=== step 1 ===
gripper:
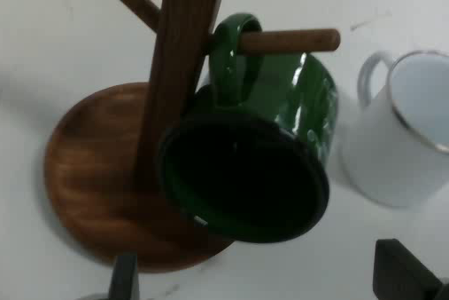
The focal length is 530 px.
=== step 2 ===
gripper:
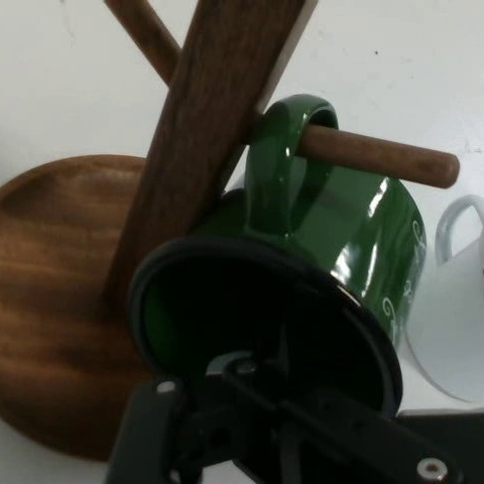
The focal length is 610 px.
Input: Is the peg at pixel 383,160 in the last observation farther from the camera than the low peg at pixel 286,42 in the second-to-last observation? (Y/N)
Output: N
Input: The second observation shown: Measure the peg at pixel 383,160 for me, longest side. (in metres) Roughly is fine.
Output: 0.04 metres
